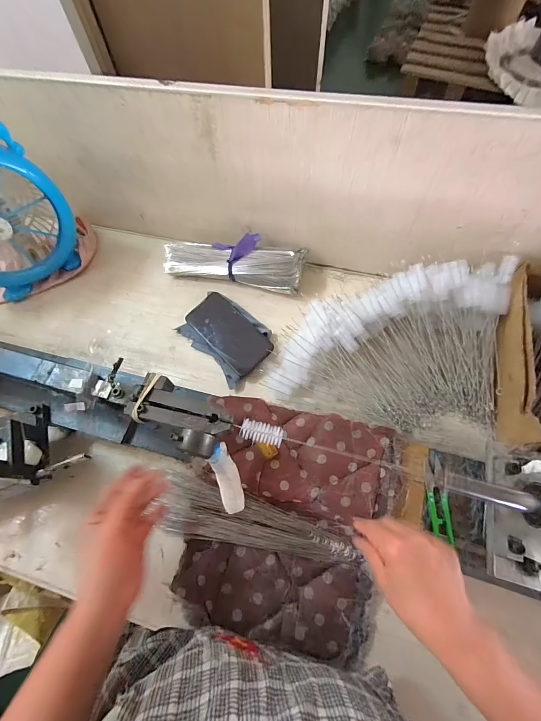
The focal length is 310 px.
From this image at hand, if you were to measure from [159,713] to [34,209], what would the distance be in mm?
778

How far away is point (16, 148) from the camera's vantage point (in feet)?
1.549

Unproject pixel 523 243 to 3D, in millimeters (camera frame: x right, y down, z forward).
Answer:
(377, -175, 461)

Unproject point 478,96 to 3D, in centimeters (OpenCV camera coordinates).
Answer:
(126.2, -160.7, 187.7)

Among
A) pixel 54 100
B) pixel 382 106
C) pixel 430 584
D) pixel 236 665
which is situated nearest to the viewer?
pixel 236 665

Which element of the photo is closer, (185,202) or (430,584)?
(430,584)

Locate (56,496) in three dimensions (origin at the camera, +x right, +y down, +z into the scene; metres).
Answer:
(-0.323, 0.205, 0.466)

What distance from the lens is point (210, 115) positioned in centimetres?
42.0

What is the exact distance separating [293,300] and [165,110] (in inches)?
12.98

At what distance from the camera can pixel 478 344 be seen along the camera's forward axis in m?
0.471

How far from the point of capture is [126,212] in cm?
63.4

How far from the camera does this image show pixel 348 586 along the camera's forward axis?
382mm

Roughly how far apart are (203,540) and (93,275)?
0.539 m

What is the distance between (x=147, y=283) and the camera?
613 millimetres

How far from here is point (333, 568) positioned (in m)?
0.393

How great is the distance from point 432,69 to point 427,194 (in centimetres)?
239.5

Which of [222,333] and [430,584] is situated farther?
[222,333]

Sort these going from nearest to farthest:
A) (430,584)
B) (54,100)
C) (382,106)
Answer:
(430,584), (382,106), (54,100)

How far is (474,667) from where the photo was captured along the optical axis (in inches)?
9.77

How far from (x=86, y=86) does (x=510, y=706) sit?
806mm

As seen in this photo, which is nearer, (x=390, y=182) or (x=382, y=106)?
(x=382, y=106)

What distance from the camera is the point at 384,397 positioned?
18.79 inches

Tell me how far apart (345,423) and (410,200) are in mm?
339
